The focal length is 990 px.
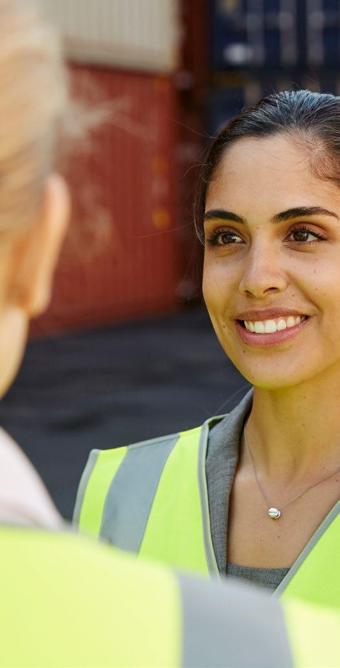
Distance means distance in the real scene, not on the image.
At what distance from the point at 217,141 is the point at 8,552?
1522 millimetres

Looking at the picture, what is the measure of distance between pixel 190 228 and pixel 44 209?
169cm

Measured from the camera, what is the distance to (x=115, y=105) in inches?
575

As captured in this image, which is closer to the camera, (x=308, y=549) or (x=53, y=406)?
(x=308, y=549)

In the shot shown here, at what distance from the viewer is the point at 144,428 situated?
7.93 metres

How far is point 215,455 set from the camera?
2.02 meters

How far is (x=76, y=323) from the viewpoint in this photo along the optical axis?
1408 cm

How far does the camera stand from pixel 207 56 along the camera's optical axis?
15.8m

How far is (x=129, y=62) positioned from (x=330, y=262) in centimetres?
1387

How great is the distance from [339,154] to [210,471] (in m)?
0.67

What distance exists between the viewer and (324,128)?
196 centimetres

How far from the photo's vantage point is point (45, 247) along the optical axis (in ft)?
2.37

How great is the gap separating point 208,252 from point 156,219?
13754 mm

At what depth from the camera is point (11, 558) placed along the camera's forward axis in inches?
26.2

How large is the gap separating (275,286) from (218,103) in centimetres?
1439

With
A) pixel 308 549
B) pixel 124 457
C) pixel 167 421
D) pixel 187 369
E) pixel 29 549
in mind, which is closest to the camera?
pixel 29 549

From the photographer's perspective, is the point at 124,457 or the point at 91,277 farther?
the point at 91,277

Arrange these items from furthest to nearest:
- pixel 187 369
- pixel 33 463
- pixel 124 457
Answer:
pixel 187 369, pixel 33 463, pixel 124 457

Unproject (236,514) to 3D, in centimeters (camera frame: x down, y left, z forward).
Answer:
(35, -13, 192)

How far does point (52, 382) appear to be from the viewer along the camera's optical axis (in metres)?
10.1

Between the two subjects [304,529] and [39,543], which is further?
[304,529]

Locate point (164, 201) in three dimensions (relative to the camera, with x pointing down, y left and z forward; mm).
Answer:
(-2106, 82, 15773)

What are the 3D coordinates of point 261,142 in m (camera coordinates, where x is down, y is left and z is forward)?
(-0.37, -0.18, 1.91)
